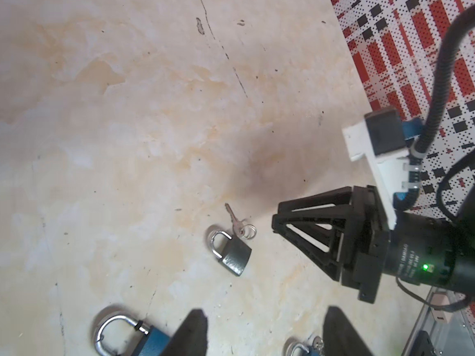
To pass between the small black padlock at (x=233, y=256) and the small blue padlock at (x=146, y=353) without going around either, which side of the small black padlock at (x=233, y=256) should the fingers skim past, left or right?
Left

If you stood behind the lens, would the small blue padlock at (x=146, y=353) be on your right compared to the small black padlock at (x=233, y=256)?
No

